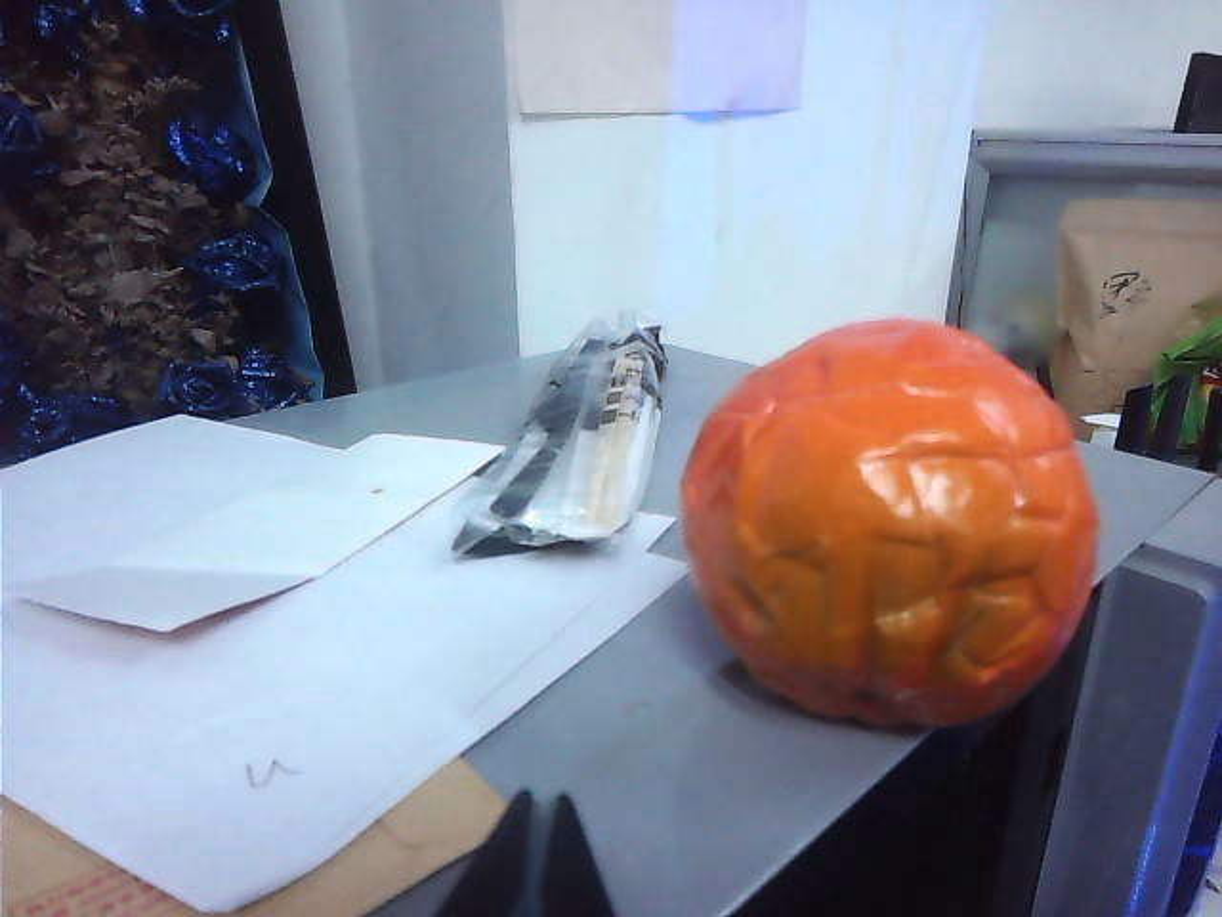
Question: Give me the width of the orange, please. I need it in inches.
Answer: 2.7 inches

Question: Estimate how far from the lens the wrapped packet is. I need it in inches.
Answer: 11.7 inches

